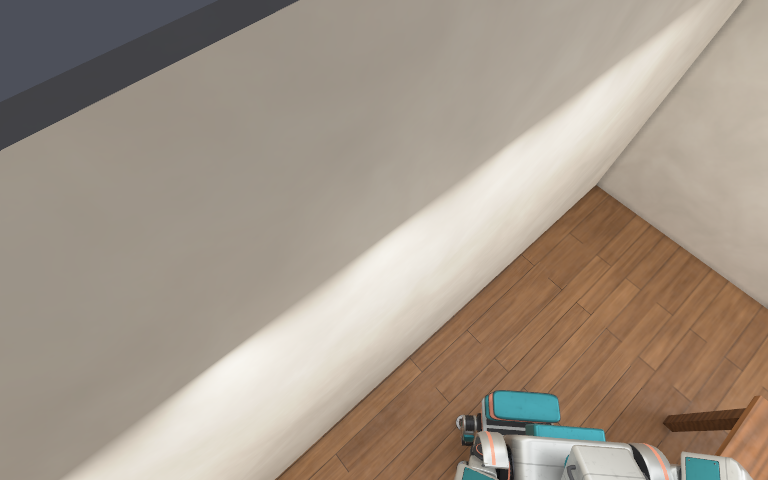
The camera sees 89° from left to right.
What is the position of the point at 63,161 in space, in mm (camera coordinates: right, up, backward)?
(-253, 62, -308)

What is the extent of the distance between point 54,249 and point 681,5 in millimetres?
1704

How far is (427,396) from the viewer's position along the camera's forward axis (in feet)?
8.585

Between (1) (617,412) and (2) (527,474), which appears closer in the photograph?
(2) (527,474)

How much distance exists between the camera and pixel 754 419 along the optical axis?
1.857 m

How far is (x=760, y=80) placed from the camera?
210.2 centimetres

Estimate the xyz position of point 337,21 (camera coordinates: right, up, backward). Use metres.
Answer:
(-0.047, 0.220, -0.393)

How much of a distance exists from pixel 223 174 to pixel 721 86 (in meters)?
2.916

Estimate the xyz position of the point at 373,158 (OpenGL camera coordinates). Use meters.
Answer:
(-0.017, 0.129, -0.618)

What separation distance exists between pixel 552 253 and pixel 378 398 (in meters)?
1.733

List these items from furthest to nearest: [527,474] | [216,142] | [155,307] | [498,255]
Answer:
[498,255]
[527,474]
[155,307]
[216,142]

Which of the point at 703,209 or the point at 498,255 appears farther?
the point at 703,209

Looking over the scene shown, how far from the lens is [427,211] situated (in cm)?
95.6

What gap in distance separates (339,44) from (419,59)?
0.149m

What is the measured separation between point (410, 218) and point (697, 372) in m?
2.874

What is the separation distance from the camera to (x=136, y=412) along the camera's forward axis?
663 mm

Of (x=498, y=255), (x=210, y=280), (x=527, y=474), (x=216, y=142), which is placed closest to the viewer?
(x=216, y=142)

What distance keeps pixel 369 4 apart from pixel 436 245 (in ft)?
2.889

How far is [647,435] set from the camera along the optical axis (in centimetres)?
248.9

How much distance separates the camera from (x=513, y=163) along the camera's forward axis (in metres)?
1.180

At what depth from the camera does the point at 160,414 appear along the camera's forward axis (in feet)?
2.393

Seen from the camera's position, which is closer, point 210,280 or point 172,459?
point 210,280

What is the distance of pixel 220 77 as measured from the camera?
1.145 ft
